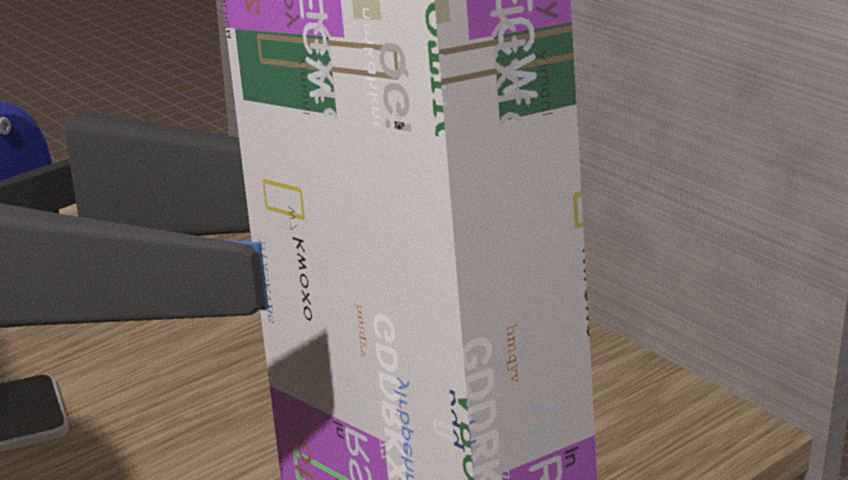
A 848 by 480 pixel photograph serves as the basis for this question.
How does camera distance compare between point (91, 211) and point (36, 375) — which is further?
point (36, 375)

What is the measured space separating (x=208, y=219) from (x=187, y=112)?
257.7cm

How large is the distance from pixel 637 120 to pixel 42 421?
42.6 centimetres

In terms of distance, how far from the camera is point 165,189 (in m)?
0.399

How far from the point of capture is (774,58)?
2.576 feet

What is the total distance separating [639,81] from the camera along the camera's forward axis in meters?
0.872

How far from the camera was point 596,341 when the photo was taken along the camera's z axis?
958 millimetres

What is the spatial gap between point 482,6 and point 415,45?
15 millimetres

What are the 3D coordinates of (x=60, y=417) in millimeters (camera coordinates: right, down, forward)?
(-232, 113, 876)

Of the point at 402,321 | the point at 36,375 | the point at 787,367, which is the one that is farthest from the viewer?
the point at 36,375

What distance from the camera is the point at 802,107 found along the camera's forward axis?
781 millimetres

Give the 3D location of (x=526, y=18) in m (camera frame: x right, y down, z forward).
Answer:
(0.021, -0.045, 0.278)

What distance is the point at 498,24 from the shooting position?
27.4 cm

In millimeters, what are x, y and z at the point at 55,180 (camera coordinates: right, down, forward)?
(-110, -18, 409)

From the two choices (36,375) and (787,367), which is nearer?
(787,367)

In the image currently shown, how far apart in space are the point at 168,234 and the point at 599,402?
621mm

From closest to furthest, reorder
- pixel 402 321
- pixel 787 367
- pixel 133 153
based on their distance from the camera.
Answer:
pixel 402 321, pixel 133 153, pixel 787 367

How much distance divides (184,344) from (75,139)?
0.569 meters

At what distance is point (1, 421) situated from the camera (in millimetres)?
874

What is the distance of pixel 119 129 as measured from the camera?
40.3 cm

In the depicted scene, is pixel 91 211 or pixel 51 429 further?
pixel 51 429

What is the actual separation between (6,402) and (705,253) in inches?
18.18

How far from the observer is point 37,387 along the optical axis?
2.977ft
